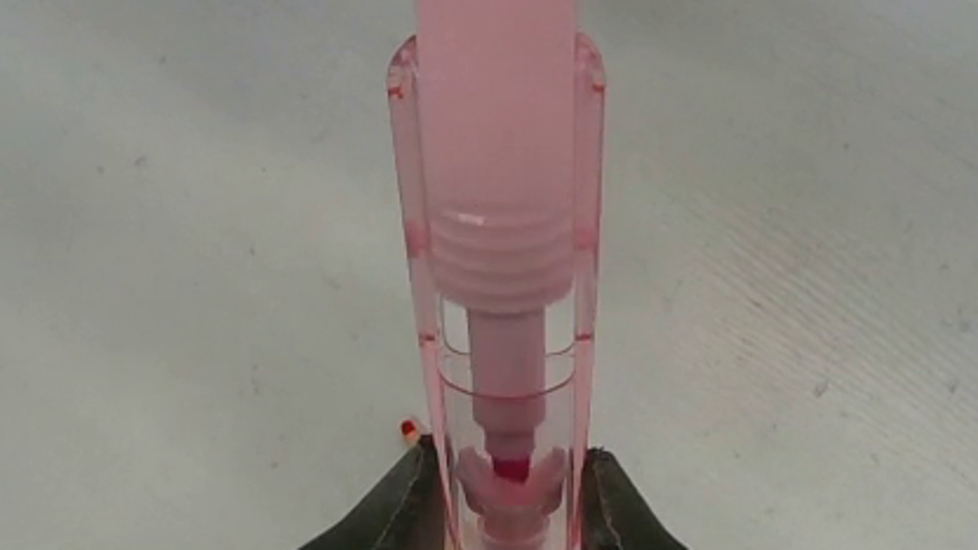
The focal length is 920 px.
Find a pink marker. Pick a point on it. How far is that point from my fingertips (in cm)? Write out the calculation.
Where the fingertips would meet: at (514, 471), depth ≈ 14.9 cm
Pink marker: at (497, 83), depth ≈ 10.8 cm
Ahead = object depth - fingertip depth = 10.8 - 14.9 = -4.1 cm
Right of the fingertips ≈ 0.0 cm
Down from the fingertips ≈ -5.0 cm
Total distance = √(ahead² + right² + down²) = √((-4.1)² + 0.0² + (-5.0)²) = 6.5 cm
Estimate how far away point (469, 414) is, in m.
0.13
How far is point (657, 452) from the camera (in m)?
0.35
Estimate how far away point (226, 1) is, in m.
0.39
